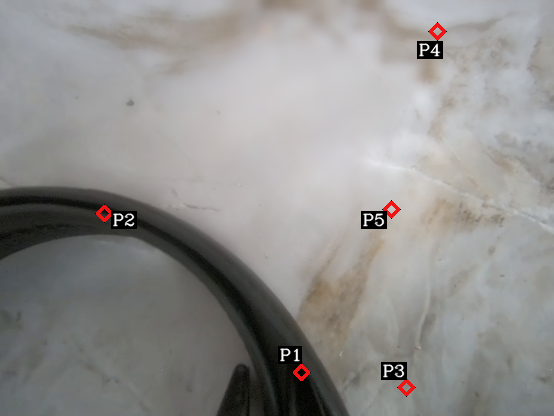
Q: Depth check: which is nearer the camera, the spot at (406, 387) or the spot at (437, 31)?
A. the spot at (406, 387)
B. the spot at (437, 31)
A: A.
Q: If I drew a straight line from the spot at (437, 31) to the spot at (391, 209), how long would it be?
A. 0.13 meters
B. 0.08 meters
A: B.
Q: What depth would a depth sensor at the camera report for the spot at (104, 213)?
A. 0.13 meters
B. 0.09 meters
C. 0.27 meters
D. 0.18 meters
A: B.
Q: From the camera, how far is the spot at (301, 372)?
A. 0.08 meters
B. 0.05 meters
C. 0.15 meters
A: A.
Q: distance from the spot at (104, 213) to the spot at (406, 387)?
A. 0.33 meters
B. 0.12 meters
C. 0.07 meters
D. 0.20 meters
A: B.
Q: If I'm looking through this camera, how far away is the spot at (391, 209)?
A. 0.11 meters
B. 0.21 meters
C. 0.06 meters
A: A.
